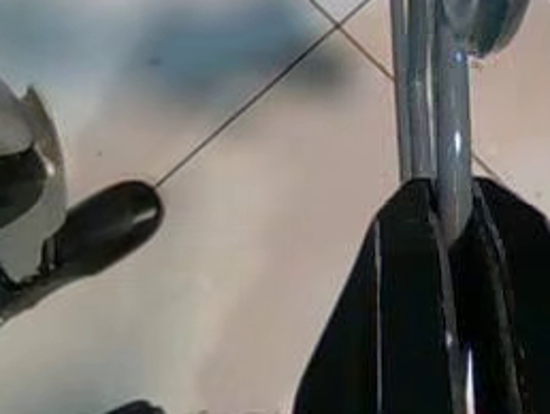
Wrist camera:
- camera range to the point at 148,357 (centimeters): 77
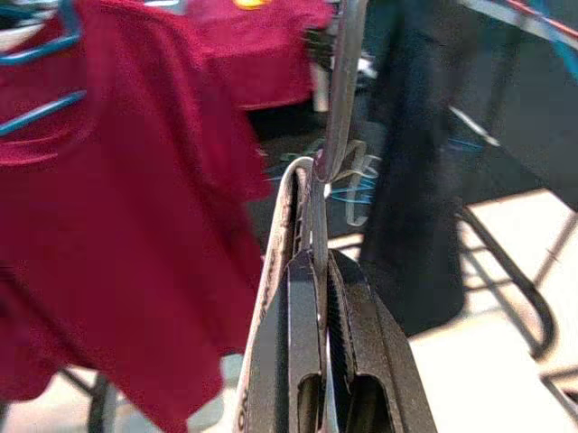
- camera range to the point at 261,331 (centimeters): 7
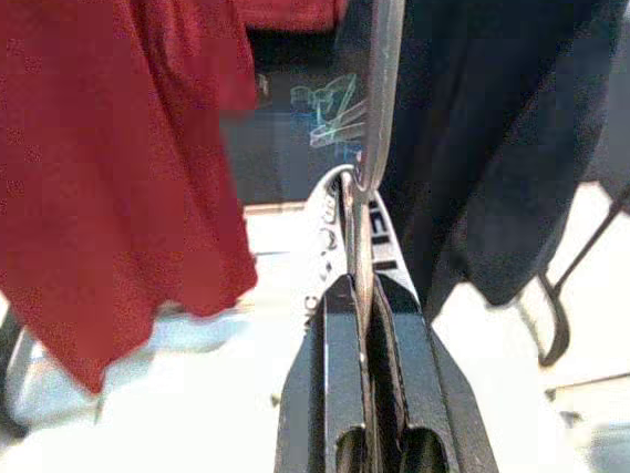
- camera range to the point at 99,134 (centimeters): 47
